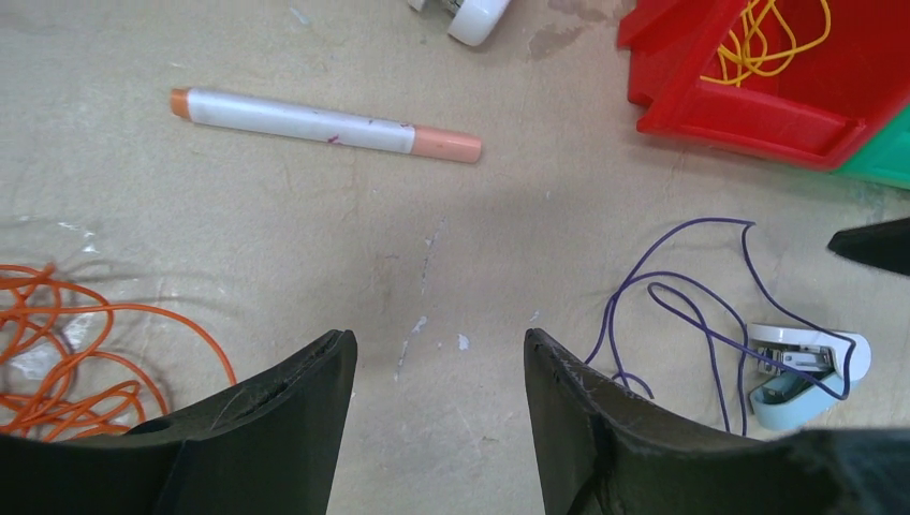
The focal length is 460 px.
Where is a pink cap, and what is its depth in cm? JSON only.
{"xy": [440, 144], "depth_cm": 19.9}
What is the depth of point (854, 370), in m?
0.244
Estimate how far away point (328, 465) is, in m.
0.119
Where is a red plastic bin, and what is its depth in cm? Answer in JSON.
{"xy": [801, 117], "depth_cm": 21.6}
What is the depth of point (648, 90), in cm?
22.0
